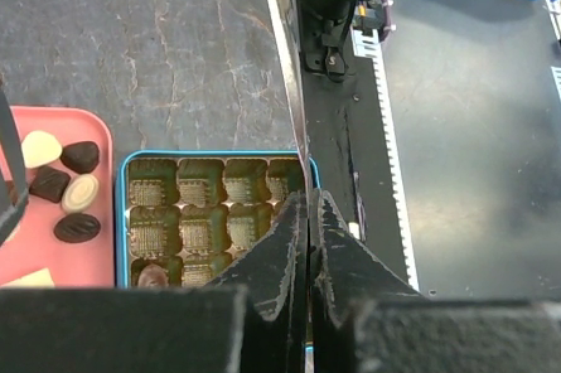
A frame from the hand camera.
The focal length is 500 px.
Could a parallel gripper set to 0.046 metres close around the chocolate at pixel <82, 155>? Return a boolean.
True
